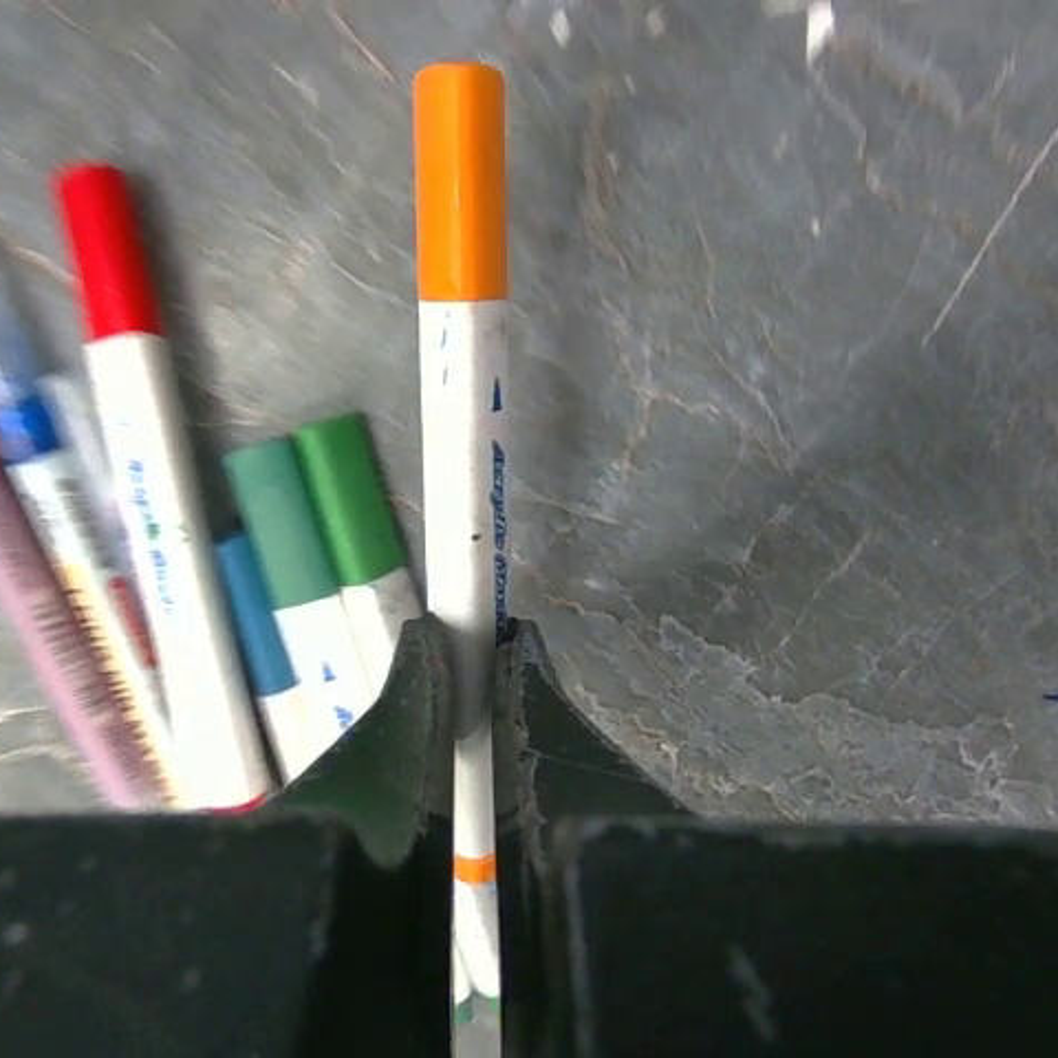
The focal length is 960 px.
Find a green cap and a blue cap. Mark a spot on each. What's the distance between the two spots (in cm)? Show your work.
Green cap: at (329, 441), depth ≈ 17.0 cm
Blue cap: at (258, 638), depth ≈ 17.6 cm
Difference across the image ≈ 3.8 cm
Depth difference = 17.6 − 17.0 = 0.6 cm
Straight-line distance = √(difference across the image² + depth difference²) = √(3.8² + 0.6²) = 3.8 cm
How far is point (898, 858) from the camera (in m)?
0.03
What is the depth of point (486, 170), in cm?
12.5
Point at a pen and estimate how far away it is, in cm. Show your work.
Pixel: (128, 358)
Edge pixels: (117, 496), (194, 477)
Size in pixels = √((194 − 117)² + (496 − 477)²) = 79 px
True size ≈ 1.4 cm
Depth = focal length × true size ÷ size in pixels = 960 × 1.4 ÷ 79 = 17.0 cm
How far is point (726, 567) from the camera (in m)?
0.17
